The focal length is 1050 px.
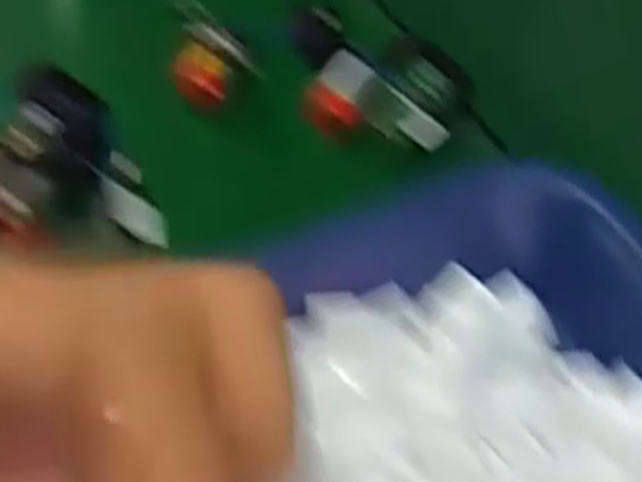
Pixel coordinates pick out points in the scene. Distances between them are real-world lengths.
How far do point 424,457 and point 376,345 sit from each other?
0.04m

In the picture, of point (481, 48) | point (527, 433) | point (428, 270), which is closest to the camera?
point (527, 433)

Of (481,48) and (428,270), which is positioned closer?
(428,270)

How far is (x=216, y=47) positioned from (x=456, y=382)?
0.507ft

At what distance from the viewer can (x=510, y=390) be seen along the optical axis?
30.9 centimetres

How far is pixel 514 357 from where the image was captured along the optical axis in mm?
319

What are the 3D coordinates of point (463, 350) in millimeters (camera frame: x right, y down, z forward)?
(43, 33, 316)

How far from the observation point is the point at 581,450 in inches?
11.56

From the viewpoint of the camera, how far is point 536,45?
141.4 cm

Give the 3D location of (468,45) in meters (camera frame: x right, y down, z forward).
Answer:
(0.200, -0.265, 1.398)

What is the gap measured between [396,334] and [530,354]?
4.2cm

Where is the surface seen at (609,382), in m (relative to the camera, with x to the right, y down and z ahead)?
(0.086, 0.042, 0.310)

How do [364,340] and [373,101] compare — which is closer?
[364,340]

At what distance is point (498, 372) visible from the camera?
31.4cm

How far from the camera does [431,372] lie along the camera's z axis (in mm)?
312

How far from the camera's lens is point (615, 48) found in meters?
1.43

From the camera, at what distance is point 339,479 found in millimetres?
293

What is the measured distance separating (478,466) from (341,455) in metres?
0.04

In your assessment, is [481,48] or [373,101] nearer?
[373,101]

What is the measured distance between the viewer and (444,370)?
31.3cm

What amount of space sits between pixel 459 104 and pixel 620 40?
1.12 m

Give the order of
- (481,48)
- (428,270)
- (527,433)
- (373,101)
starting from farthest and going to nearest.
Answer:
(481,48) > (373,101) > (428,270) > (527,433)
